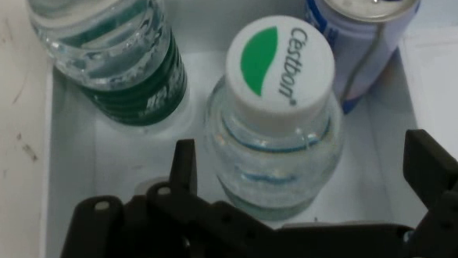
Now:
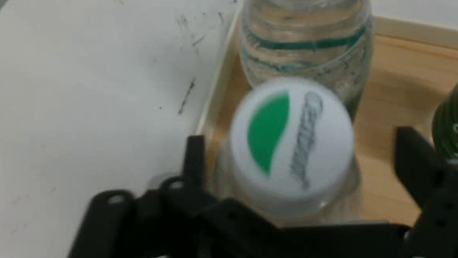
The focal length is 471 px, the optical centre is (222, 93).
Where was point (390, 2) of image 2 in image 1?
out of view
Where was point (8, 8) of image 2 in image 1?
out of view
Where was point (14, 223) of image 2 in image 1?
out of view
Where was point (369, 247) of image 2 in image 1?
on the gripper
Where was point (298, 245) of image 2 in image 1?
on the gripper
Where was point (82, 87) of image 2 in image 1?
out of view
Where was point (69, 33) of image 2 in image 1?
out of view
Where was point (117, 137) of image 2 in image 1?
out of view
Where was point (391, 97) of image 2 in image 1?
out of view
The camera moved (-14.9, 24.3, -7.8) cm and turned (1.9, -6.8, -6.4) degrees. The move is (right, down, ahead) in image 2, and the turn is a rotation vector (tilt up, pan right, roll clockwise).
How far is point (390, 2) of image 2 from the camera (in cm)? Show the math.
Match in image 1: out of view, so can't triangulate
Depth by eye: about 34.7 cm
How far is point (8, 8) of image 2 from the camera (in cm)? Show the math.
Match in image 1: out of view, so can't triangulate
Depth by eye: about 38.9 cm
